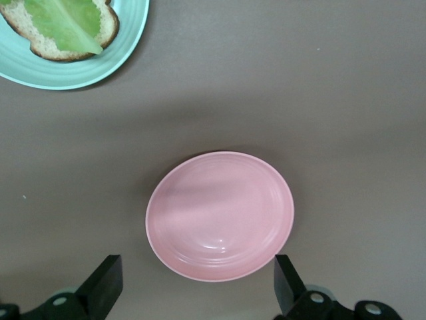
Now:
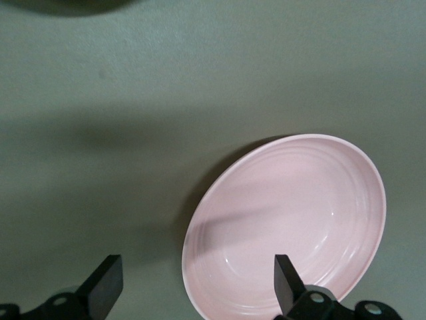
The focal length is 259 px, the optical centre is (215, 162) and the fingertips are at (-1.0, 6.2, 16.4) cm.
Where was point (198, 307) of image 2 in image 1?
[160, 256]
